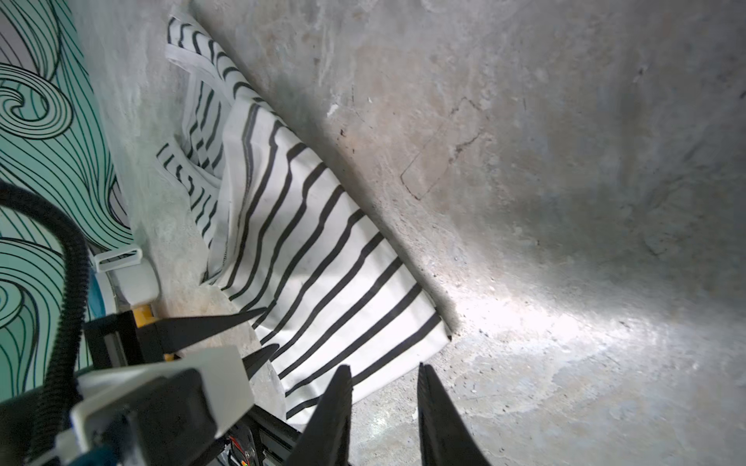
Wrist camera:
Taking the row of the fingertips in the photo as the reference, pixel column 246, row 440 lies below it.
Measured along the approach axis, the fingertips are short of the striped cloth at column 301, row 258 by 11.6 centimeters.
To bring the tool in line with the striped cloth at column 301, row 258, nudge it left.
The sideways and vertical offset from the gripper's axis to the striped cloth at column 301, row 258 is 6.2 centimeters left and 2.6 centimeters down.
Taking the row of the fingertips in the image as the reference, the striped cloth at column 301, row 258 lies above it.
